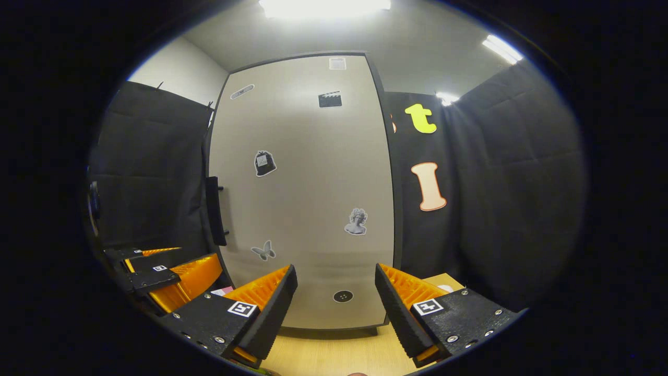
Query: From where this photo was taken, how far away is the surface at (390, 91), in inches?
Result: 32.7 inches
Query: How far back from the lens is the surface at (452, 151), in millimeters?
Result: 759 millimeters
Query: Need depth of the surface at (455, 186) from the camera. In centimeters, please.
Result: 76.5 centimeters
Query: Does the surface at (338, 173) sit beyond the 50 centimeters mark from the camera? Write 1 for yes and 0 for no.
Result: 0
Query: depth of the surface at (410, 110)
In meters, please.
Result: 0.810 meters
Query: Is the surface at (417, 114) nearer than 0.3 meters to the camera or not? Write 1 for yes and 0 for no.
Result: 0
